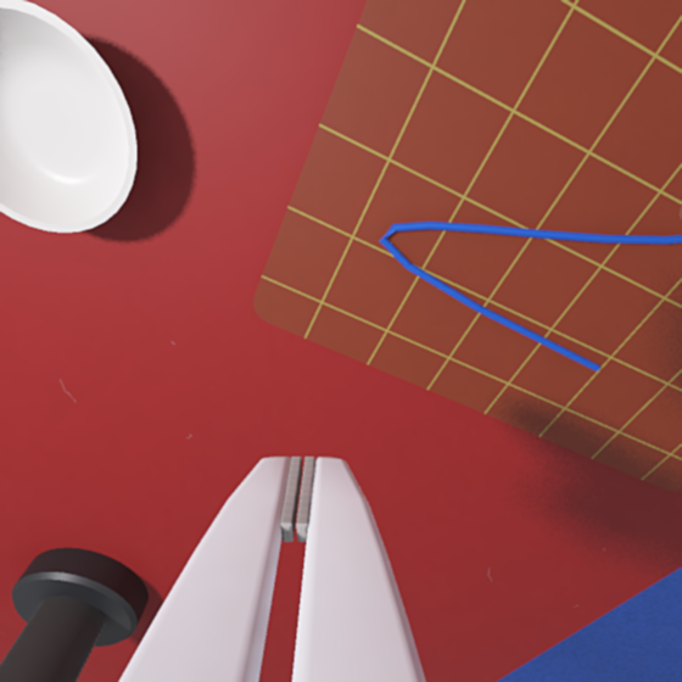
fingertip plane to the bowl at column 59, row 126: 0.117m.
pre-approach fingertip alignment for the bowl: Left by 0.106m, then up by 0.062m.
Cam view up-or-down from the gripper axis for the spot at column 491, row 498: Down.
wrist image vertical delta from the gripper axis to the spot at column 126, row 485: Down by 0.142m.
